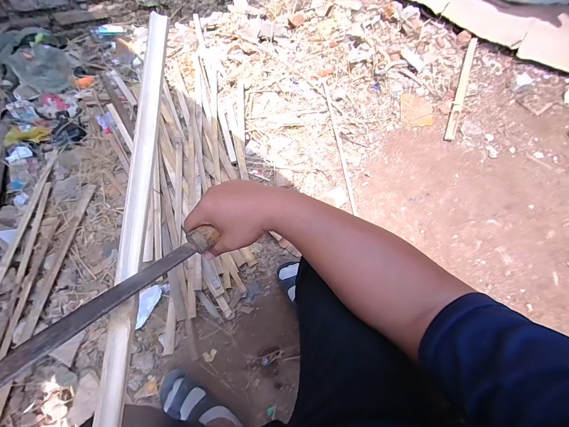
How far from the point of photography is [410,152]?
3.188 ft

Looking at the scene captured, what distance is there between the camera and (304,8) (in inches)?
50.25

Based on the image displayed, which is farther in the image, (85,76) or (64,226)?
(85,76)

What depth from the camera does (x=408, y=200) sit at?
88.4 cm

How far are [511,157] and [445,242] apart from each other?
45.6 centimetres

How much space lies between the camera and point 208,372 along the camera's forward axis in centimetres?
70.0

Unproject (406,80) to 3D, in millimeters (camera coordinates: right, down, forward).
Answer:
(523, -568, 1111)

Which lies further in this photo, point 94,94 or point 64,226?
point 94,94

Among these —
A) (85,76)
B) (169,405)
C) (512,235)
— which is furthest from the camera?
(85,76)

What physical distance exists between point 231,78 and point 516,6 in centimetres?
133.7

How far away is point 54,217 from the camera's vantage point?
2.743 ft

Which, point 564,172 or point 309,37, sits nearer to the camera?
point 564,172

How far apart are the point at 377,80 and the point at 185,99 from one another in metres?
0.79

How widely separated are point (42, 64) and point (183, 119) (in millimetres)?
644

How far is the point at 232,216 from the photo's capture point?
1.020ft

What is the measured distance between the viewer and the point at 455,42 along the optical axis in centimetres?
119.6

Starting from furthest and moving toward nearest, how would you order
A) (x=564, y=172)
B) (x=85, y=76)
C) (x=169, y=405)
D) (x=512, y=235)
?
(x=85, y=76)
(x=564, y=172)
(x=512, y=235)
(x=169, y=405)

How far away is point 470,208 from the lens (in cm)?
86.6

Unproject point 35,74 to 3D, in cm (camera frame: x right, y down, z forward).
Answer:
(-99.4, -55.6, 103.9)

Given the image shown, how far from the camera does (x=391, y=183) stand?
2.980ft

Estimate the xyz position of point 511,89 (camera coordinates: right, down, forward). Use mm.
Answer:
(962, -525, 1100)

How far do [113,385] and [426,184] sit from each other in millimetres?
953

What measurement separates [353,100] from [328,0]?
2.228 ft
